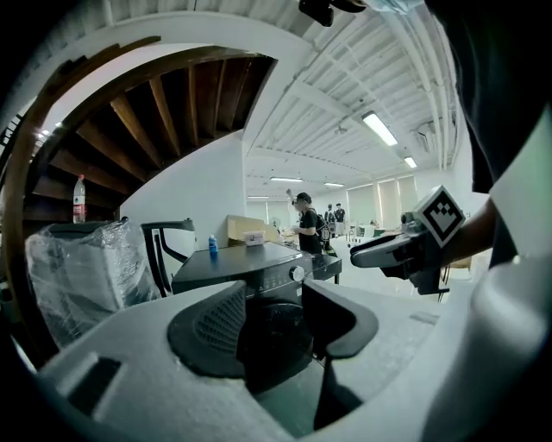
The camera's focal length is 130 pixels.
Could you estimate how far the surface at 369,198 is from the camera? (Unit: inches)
Somewhere near 188.8 in.
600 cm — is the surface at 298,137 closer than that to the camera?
Yes
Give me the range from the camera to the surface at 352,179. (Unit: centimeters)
I'd estimate 515.2 cm.
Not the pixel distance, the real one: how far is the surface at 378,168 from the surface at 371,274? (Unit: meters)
It comes to 3.909 m.
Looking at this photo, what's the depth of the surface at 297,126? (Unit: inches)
It's about 81.9 in away.
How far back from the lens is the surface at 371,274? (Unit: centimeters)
I'd say 231.8 cm.
